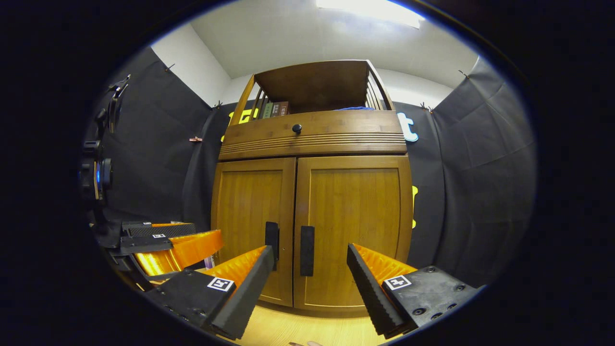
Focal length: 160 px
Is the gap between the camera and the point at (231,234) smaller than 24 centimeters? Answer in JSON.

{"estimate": false}

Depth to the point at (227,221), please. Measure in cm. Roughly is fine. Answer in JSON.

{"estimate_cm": 39}

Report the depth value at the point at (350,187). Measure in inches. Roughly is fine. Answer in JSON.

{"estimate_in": 13}

